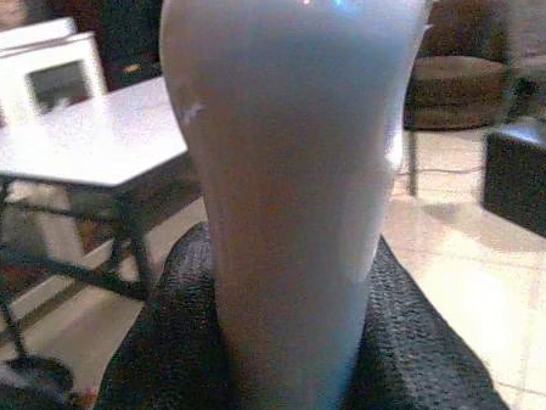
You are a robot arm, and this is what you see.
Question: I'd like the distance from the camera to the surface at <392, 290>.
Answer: Approx. 7.3 cm

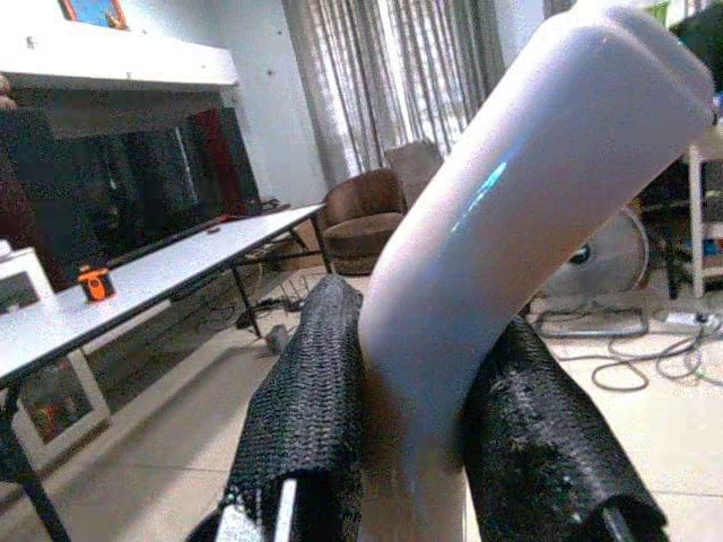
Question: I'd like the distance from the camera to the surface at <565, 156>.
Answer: Approx. 6.1 cm

